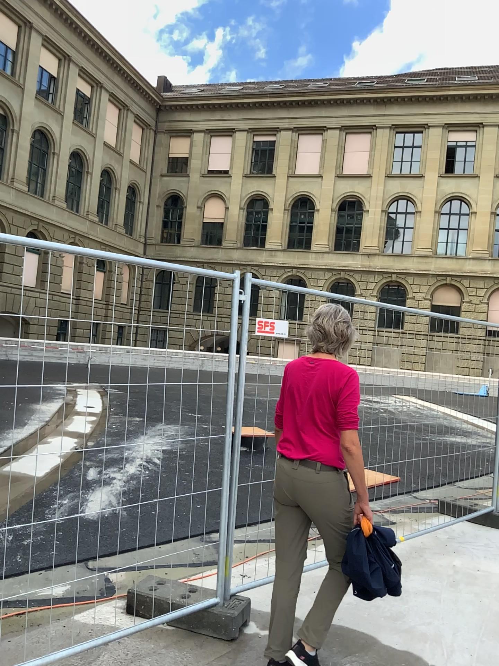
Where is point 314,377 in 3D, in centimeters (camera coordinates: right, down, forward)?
(30, 21, 257)

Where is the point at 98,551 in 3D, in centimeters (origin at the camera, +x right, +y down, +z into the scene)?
(-104, 151, 380)

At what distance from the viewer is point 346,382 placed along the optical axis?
2539 mm

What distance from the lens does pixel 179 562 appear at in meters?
3.89

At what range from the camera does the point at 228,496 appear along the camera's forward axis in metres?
3.07

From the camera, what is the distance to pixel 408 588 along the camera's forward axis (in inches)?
149

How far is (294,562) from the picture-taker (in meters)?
2.69

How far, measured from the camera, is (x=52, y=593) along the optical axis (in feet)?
10.8

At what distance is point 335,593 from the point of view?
2.65m

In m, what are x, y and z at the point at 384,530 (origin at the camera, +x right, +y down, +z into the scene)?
(0.62, 0.93, 2.58)

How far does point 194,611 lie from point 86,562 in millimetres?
1109

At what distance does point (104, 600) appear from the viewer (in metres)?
3.24

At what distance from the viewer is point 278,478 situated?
2.64m

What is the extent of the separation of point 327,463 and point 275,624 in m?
0.80
